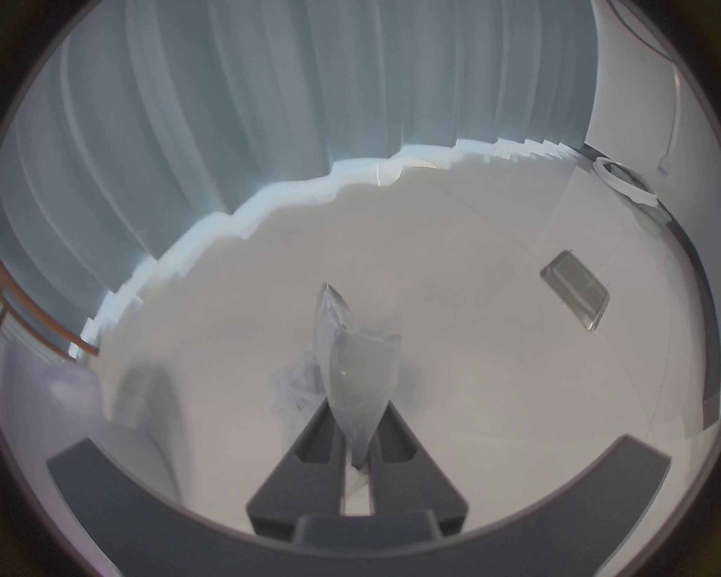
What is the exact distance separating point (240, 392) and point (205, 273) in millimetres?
253

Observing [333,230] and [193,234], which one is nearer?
[333,230]

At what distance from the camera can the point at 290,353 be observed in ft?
0.686

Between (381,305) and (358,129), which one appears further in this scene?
(358,129)

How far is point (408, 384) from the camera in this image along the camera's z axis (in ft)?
0.575

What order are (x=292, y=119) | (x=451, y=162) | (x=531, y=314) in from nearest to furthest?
(x=531, y=314) < (x=292, y=119) < (x=451, y=162)

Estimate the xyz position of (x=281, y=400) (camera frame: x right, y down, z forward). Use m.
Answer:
(-0.083, 0.117, 0.180)

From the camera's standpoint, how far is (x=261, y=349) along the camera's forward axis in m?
0.215

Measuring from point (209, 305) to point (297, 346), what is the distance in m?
0.186

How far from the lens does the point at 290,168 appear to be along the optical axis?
0.387 meters

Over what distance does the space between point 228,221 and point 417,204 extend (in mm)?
445

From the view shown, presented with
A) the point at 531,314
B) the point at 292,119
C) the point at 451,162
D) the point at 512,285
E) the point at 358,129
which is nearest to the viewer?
the point at 531,314

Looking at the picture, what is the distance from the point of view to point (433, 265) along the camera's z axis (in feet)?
0.832

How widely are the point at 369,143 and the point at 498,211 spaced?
32.9 centimetres

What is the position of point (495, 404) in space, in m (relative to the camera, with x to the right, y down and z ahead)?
(0.133, 0.112, 0.148)

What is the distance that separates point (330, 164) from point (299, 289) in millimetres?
319

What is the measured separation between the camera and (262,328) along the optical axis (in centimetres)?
23.2

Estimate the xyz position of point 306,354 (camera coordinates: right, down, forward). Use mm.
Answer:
(-60, 72, 206)

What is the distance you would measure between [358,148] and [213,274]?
1.398 feet

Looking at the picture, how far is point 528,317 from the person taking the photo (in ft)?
0.624

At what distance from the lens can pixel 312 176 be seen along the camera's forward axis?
0.402 meters

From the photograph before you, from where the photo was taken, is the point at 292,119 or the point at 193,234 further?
the point at 193,234

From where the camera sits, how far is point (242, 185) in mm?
364
